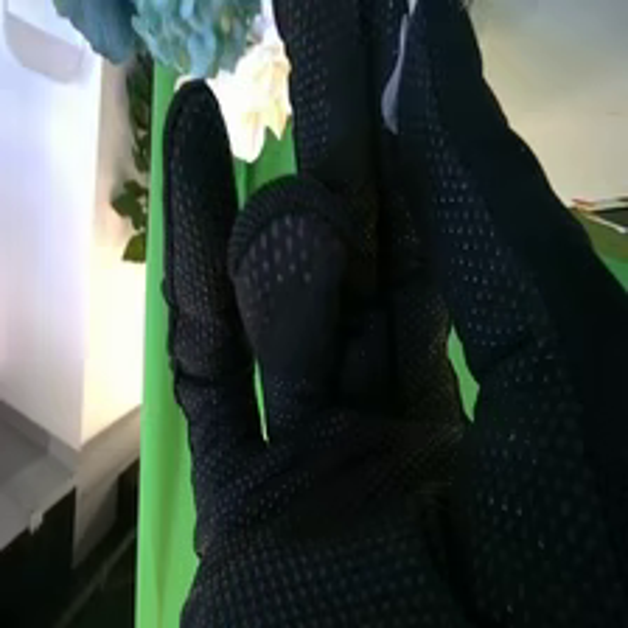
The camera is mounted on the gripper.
Could you estimate how far the spot at pixel (54, 197) is from the camera?
1: 8.6 feet
2: 75.8 feet
3: 17.7 feet
4: 36.7 feet
Answer:
1
Could you estimate how far the spot at pixel (124, 374) is from the camera?
1: 18.9 feet
2: 5.8 feet
3: 10.5 feet
Answer:
3
Could you estimate how far the spot at pixel (91, 113) is from the camera?
1: 8.3 feet
2: 20.7 feet
3: 13.1 feet
4: 32.6 feet
Answer:
1
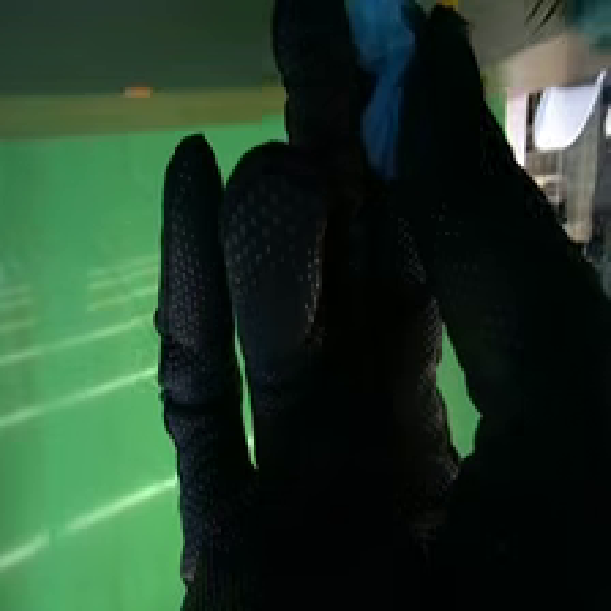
Could you estimate how far the spot at pixel (105, 325) is from the camera?
1: 0.5 feet
2: 2.1 feet
3: 1.0 feet
Answer:
2
Could you estimate how far the spot at pixel (77, 565) is from the camera?
1: 2.2 feet
2: 0.2 feet
3: 0.5 feet
4: 1.0 feet
Answer:
1
Could you estimate how far the spot at pixel (110, 530) is from the camera?
1: 1.5 feet
2: 2.3 feet
Answer:
2
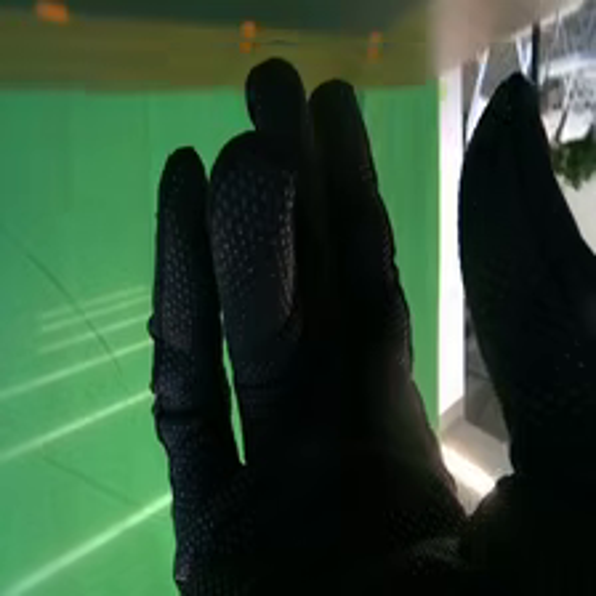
Could you estimate how far the spot at pixel (81, 270) is from the camera?
1: 1.9 feet
2: 0.9 feet
3: 4.1 feet
4: 0.4 feet
Answer:
1
Could you estimate how far the spot at pixel (65, 248) is from the camera?
1: 1.3 feet
2: 1.9 feet
Answer:
2
Could you estimate how far the green curtain at (81, 267) is from the camera?
1: 1.0 feet
2: 1.4 feet
3: 1.9 feet
Answer:
3
